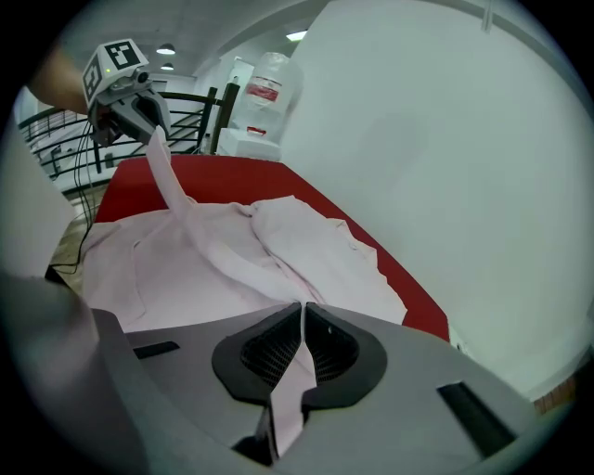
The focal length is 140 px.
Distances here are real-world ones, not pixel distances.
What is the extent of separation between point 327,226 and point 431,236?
400 millimetres

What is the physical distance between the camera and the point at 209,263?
0.188 m

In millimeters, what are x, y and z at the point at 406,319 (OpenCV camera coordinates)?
(278, 222, 290)

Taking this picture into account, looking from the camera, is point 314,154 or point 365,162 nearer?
point 365,162

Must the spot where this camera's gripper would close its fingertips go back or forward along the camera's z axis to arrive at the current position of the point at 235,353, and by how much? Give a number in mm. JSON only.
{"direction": "back", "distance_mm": 64}

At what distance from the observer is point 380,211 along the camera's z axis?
0.519 metres

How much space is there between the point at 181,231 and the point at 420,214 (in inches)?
26.84

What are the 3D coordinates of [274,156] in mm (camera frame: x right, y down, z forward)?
(-169, -475, 754)

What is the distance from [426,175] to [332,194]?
0.397 meters

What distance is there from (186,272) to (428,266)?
2.334 ft

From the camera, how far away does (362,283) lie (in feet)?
1.021

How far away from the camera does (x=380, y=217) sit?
52.4 centimetres

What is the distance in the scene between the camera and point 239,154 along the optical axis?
0.605 metres

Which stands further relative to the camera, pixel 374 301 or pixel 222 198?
pixel 222 198

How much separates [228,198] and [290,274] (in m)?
0.265

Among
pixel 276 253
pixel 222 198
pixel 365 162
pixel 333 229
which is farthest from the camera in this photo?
pixel 365 162

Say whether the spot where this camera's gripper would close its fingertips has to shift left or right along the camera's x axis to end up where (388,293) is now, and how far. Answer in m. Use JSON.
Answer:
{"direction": "right", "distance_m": 0.228}

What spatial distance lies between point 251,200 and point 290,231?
0.506 feet

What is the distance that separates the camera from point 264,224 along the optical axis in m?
0.303

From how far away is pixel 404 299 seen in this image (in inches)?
13.72

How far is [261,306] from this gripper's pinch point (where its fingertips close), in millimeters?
103

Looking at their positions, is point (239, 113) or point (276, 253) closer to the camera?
point (276, 253)

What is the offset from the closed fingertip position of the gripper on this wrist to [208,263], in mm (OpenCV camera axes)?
(-137, -11, 81)

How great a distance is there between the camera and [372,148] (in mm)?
476

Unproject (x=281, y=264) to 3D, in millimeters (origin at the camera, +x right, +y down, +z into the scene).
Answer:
(-37, 50, 242)

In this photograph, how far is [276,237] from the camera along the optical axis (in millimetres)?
279

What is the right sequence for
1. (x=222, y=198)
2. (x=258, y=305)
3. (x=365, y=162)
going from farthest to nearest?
(x=365, y=162)
(x=222, y=198)
(x=258, y=305)
